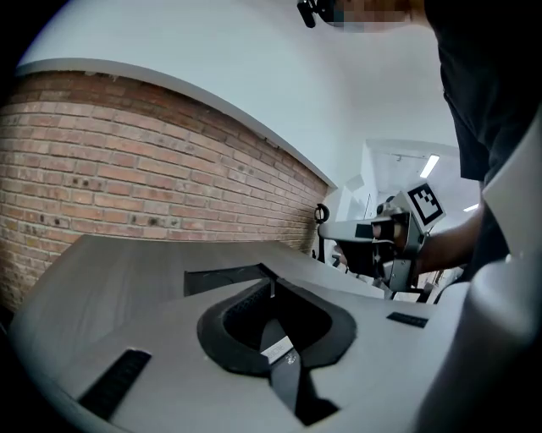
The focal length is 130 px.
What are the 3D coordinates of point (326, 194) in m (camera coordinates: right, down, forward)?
(0.659, -0.257, 1.465)

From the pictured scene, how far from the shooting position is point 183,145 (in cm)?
46.6

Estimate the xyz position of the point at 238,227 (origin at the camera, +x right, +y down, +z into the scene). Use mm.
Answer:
(-205, 67, 768)

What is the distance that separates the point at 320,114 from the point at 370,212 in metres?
2.818

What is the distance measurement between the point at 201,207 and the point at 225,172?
0.225 meters

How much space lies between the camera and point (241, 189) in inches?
28.70

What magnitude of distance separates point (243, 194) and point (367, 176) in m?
1.686

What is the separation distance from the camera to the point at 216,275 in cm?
30.3

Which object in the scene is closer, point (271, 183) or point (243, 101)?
point (243, 101)

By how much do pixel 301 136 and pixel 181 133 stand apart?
0.704 m

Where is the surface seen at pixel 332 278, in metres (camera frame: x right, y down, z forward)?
(0.306, 0.318, 0.576)

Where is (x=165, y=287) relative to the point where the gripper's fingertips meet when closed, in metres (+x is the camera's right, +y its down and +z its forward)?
(-0.303, 0.145, 0.158)

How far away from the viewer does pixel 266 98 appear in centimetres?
52.7

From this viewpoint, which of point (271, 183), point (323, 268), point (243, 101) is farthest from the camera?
point (271, 183)

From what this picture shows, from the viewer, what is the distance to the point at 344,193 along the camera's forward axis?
1.378 meters

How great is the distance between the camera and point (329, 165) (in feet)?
3.588

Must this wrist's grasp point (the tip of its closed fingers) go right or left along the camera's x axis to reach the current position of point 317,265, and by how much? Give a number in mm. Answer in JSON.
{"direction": "right", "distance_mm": 259}

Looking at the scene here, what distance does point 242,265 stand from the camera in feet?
1.741

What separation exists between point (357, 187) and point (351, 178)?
1.069 ft

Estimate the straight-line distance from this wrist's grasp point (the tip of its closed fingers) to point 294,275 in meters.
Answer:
0.496

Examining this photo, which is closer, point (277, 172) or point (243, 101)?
point (243, 101)

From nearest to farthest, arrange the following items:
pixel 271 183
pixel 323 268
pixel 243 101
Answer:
pixel 243 101, pixel 323 268, pixel 271 183

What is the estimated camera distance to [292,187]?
40.40 inches

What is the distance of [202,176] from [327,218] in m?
0.946

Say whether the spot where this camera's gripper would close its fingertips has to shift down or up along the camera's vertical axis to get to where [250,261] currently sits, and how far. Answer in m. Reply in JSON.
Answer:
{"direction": "down", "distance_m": 0.162}

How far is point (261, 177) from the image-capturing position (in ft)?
2.630

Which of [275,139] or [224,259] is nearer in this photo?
[224,259]
